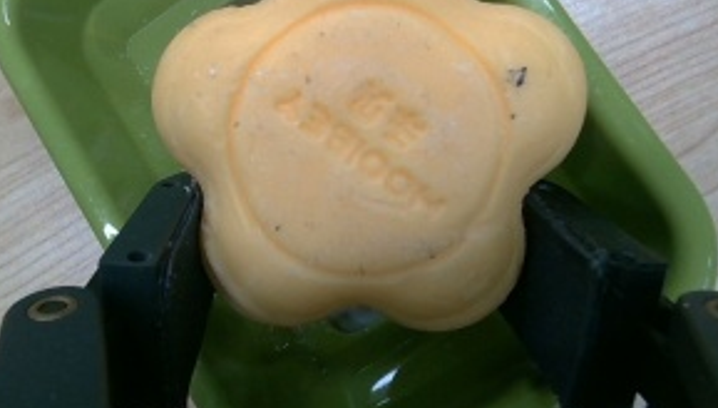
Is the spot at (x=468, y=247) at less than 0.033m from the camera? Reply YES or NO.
NO
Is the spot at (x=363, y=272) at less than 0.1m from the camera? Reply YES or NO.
YES
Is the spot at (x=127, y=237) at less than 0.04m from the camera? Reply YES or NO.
NO
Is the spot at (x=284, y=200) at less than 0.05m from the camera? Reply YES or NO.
NO
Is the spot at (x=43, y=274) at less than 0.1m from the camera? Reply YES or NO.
NO
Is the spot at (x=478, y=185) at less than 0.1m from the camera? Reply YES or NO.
YES
